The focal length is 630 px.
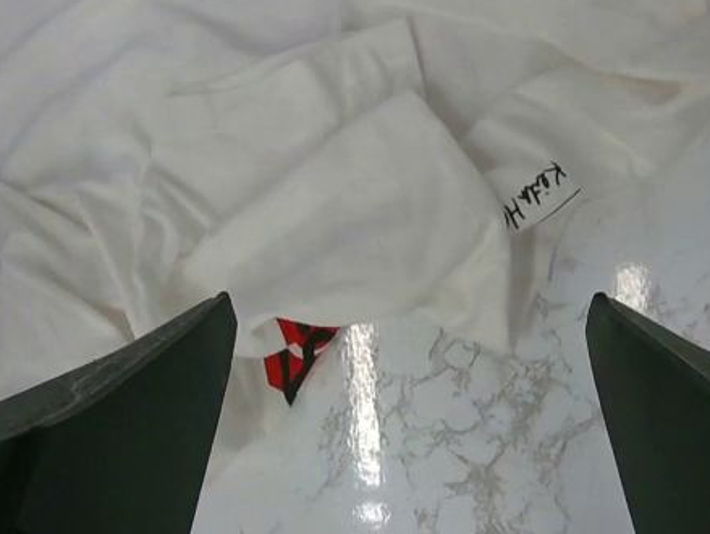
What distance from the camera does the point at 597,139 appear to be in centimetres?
33.4

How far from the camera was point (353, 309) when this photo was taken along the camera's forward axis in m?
0.340

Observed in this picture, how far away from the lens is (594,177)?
33.7cm

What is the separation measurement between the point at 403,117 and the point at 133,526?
0.951 feet

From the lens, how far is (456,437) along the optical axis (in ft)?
1.237

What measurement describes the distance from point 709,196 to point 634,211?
3.9cm

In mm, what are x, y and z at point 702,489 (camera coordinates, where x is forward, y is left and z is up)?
(88, -50, -32)

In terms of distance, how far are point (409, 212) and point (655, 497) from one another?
253 mm

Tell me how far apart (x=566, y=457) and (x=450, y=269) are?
0.422ft

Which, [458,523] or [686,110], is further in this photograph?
[458,523]

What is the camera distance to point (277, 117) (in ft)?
1.295

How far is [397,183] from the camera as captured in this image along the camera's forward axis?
357 mm

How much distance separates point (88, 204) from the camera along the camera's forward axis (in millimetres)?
446

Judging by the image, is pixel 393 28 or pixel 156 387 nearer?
pixel 156 387

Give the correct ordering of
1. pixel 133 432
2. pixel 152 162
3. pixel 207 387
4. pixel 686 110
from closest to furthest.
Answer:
pixel 133 432 → pixel 207 387 → pixel 686 110 → pixel 152 162

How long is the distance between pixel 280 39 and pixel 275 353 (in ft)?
0.634

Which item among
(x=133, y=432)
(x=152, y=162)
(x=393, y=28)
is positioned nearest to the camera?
(x=133, y=432)

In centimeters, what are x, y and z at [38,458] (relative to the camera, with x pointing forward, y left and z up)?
(7.9, 3.7, -2.2)

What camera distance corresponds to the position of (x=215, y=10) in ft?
1.321

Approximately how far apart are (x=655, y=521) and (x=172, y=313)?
36.6 cm

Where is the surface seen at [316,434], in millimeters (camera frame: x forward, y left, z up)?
(406, 23, -104)

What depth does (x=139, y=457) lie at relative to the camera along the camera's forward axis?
10.6 cm
